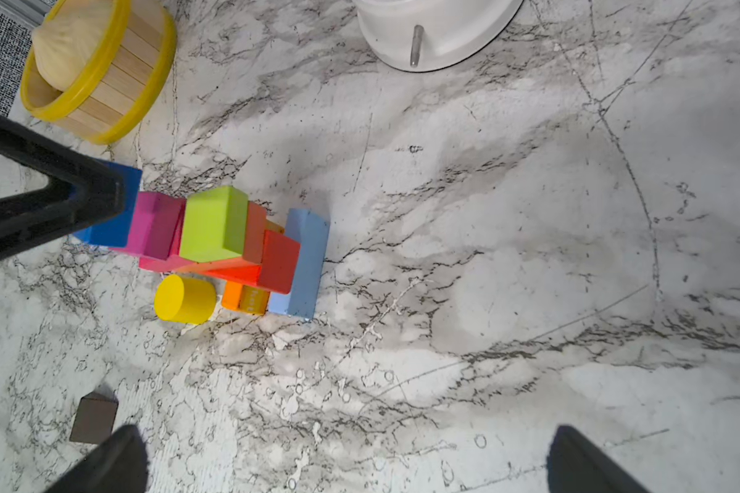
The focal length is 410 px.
Q1. Which half, bottom or top, does the green cube seen at <215, 210> occupy after the frame is given a three-quarter turn clockwise?
A1. Bottom

Q2. Should someone push the yellow cylinder seen at <186, 297> leftward, as the camera sees it, to bring it within the gripper's reach?
A2. No

Q3. If the image is covered over from the bottom upward, is the green cube seen at <215, 210> hidden before the yellow cylinder seen at <186, 297>?
A3. No

Q4. If grasping right here misses the green cube seen at <215, 210>, should the retry be further to the left or right in the camera view?
A4. Left

